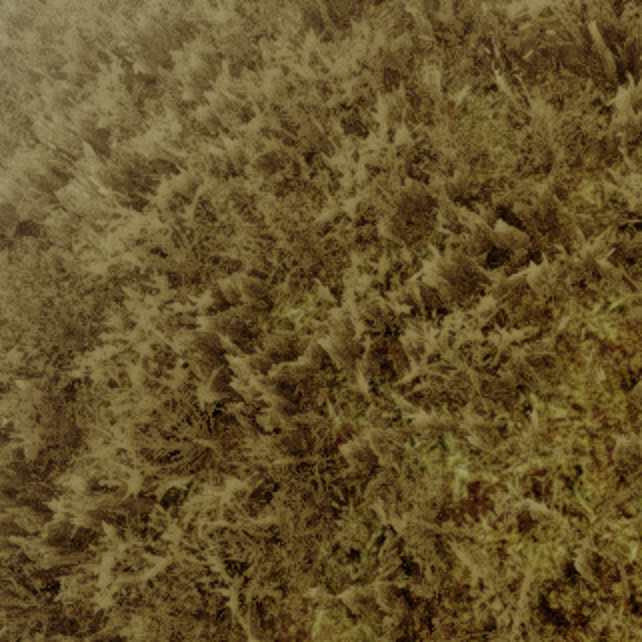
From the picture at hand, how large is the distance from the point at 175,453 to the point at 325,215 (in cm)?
156

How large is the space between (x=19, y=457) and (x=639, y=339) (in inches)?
134

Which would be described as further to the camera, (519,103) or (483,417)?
(519,103)

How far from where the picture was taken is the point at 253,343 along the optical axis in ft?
11.6

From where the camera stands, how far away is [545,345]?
272 cm

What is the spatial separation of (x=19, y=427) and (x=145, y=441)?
0.93m

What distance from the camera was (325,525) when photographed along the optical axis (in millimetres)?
2831

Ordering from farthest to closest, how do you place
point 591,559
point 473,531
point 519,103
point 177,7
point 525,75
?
point 177,7 → point 525,75 → point 519,103 → point 473,531 → point 591,559

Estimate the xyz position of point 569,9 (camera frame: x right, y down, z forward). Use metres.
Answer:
(1.18, -1.48, 2.91)

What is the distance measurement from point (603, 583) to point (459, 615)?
589 mm

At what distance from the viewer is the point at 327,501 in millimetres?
2955

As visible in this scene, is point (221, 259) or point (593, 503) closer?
point (593, 503)

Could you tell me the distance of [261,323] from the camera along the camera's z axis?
357 centimetres

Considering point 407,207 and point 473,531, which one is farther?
point 407,207

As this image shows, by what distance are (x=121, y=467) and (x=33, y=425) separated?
0.96m

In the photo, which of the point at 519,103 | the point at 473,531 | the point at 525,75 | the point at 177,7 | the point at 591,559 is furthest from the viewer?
the point at 177,7

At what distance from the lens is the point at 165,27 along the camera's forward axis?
455cm

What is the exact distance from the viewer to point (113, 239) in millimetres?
3302

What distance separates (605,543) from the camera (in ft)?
8.22

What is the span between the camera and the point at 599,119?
2.79 metres

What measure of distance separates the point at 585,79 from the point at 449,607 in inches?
103

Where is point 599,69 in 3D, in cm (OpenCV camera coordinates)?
(143, -130, 316)

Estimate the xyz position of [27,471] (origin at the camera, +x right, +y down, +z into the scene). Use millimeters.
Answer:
(-1715, 872, 3900)
